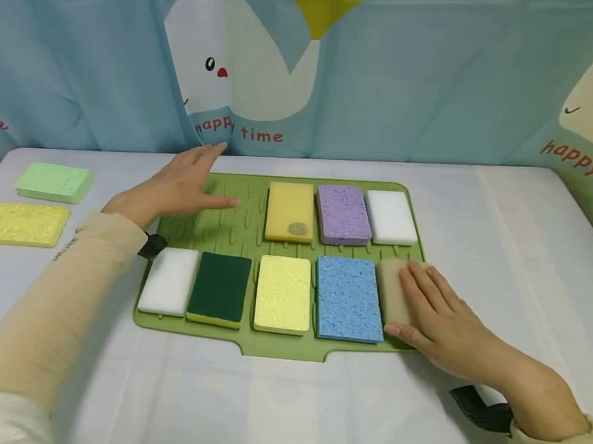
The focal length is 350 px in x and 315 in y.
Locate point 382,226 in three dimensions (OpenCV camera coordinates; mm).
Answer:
(124, 8, 541)

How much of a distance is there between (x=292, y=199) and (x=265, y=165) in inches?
4.36

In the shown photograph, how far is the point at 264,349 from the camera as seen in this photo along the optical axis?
1.420ft

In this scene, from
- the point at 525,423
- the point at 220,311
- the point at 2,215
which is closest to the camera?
the point at 525,423

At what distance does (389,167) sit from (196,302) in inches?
17.07

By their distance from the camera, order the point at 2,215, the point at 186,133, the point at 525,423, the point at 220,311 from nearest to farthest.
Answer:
the point at 525,423 → the point at 220,311 → the point at 2,215 → the point at 186,133

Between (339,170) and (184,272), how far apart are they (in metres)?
0.34

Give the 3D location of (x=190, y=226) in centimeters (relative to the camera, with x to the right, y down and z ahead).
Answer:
(-16.5, 0.8, 52.4)

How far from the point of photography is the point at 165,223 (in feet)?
1.72

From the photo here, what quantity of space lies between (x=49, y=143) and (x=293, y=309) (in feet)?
1.91

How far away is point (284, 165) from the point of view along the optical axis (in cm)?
62.2

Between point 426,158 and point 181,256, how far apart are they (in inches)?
18.73

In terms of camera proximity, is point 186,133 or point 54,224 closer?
point 54,224

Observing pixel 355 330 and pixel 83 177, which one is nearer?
pixel 355 330

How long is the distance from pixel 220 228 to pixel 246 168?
0.14 meters

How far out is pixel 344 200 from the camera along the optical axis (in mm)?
555

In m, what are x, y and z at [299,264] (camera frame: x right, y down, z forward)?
(0.003, 0.064, 0.478)

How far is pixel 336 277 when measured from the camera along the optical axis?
1.577 ft

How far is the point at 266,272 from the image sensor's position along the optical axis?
0.46 m

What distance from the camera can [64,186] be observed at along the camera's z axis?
1.690 feet

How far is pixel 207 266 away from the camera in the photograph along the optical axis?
1.487ft

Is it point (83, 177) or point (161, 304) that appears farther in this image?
point (83, 177)

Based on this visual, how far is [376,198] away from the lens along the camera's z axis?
573mm
